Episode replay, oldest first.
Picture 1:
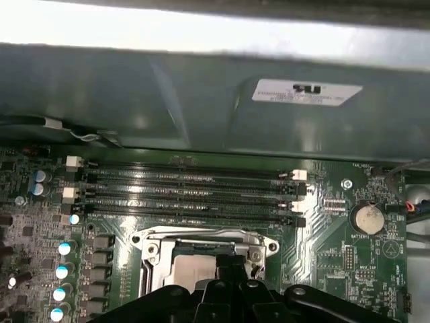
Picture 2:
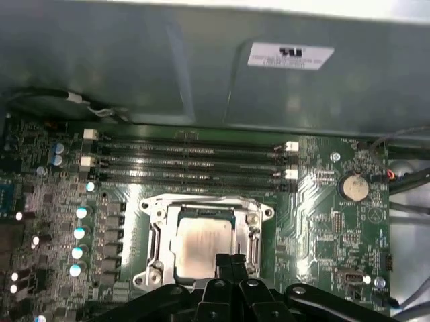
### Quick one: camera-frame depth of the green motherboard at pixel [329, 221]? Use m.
0.205 meters.

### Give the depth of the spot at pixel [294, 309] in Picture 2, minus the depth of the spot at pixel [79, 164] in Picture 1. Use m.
-0.067 meters.

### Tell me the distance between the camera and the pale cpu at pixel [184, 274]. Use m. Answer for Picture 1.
0.173 meters.

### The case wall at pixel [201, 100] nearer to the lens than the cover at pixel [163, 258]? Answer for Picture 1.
Yes.

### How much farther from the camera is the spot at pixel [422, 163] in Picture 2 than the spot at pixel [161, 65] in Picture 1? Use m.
0.156 meters.

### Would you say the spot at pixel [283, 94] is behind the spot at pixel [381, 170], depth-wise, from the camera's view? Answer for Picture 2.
No.

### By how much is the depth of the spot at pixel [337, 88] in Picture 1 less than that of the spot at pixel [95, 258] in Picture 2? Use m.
0.120 meters.

